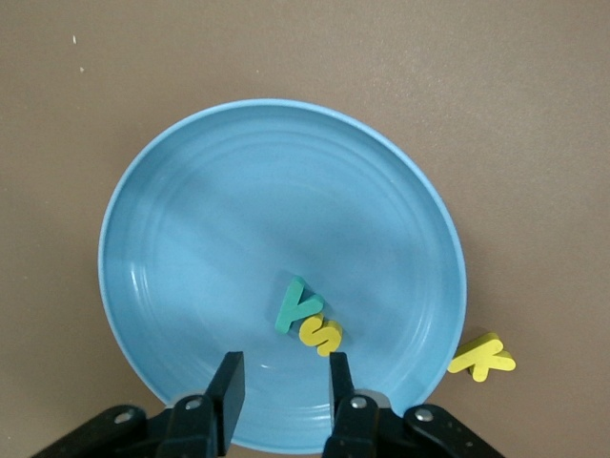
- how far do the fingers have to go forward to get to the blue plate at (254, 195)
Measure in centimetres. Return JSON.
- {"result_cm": 5.0}
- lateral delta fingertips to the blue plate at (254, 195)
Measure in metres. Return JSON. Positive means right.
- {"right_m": -0.019}
